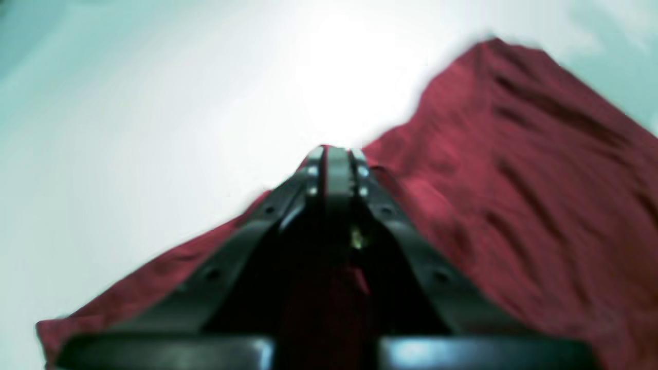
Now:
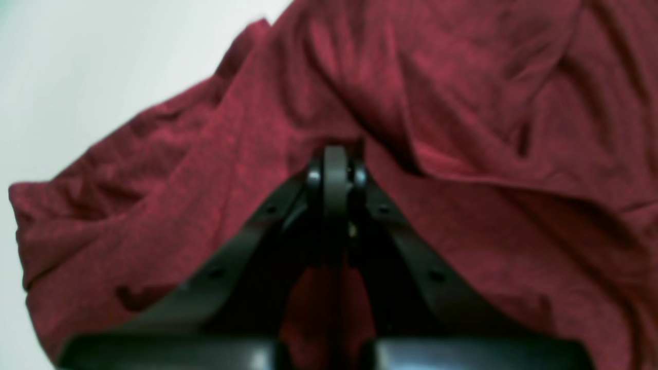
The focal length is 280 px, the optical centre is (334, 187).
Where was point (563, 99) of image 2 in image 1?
[496, 240]
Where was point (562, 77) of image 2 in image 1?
[492, 223]
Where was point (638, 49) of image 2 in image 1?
[541, 202]
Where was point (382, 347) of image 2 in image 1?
on the gripper
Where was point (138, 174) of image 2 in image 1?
hidden
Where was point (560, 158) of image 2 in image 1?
[501, 287]
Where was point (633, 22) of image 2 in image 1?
[533, 183]
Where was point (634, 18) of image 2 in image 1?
[534, 180]
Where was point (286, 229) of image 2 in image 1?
on the gripper
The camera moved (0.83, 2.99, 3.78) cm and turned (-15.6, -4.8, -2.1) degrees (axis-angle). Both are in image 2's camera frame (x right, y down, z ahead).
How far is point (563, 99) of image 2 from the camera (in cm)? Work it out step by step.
Same point in image 1: (496, 240)
Lens distortion: small
Without the rotation = (496, 240) rotated by (15.6, 4.8, 2.1) degrees = (525, 170)
Disparity in y = 170 - 99 = 71 px
Pixels from centre = 170 - 187 = -17 px
Depth = (focal length * move down - pixels from centre * move ahead) / disparity = (280 * 2.99 - (-17) * 3.78) / 71 = (837.2 - (-64.26)) / 71 = 901.46 / 71 = 12.7 cm
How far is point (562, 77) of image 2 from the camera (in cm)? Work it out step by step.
Same point in image 1: (492, 223)
Lens distortion: small
Without the rotation = (492, 223) rotated by (15.6, 4.8, 2.1) degrees = (524, 153)
Disparity in y = 153 - 77 = 76 px
Pixels from centre = 153 - 187 = -34 px
Depth = (focal length * move down - pixels from centre * move ahead) / disparity = (280 * 2.99 - (-34) * 3.78) / 76 = (837.2 - (-128.52)) / 76 = 965.72 / 76 = 12.7 cm
